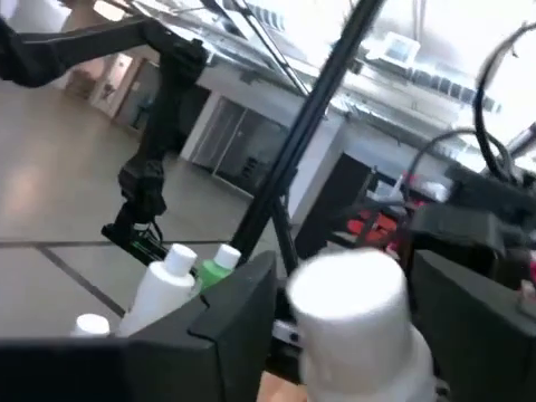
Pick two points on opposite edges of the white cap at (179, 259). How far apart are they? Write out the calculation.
True span ≈ 3.0 cm
Endpoints: (172, 274), (186, 247)
Apparent span = √((186 − 172)² + (274 − 247)²) = 30 px
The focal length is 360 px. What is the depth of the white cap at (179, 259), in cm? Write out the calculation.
Distance = focal length × true span ÷ apparent span = 360 × 3.0 ÷ 30 = 36.0 cm
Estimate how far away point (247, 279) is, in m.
0.084
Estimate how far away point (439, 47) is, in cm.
377.7
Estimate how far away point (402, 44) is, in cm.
396.8
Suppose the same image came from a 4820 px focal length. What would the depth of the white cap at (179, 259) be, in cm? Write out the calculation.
Distance = focal length × true span ÷ apparent span = 4820 × 3.0 ÷ 30 = 482.0 cm
